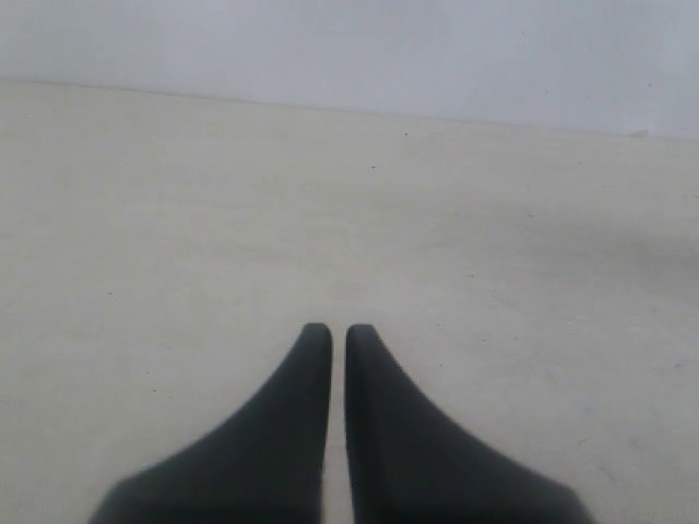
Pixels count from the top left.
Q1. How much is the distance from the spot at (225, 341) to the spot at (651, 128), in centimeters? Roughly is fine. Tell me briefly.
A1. The straight-line distance between the spot at (225, 341) and the spot at (651, 128) is 57 centimetres.

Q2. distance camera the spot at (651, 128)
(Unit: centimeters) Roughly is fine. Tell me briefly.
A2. Seen from the camera, the spot at (651, 128) lies at a depth of 65 centimetres.

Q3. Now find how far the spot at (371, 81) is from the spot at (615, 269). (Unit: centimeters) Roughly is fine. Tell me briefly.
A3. distance from the spot at (615, 269) to the spot at (371, 81) is roughly 33 centimetres

